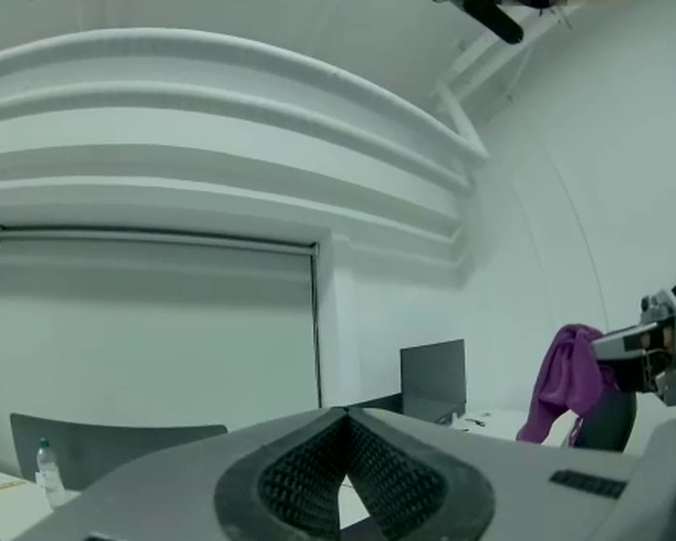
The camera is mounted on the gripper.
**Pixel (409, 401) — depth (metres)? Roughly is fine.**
I'd say 0.73 m.

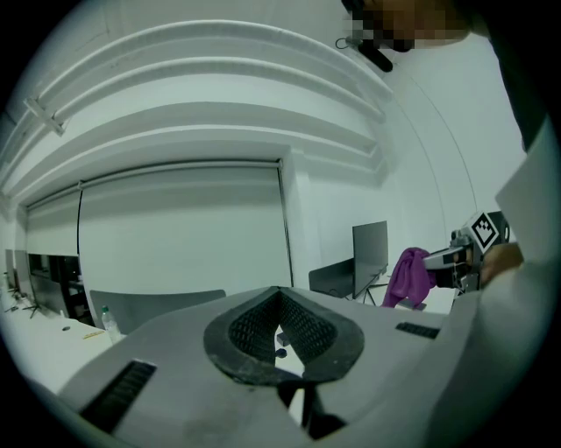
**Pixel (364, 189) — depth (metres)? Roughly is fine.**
I'd say 1.03 m.

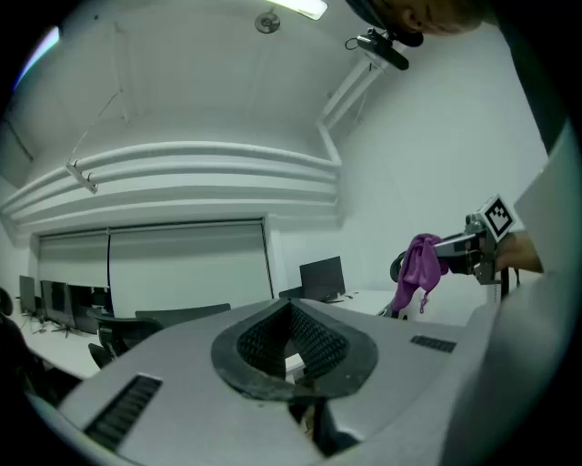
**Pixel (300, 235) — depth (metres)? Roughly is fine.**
I'd say 1.50 m.

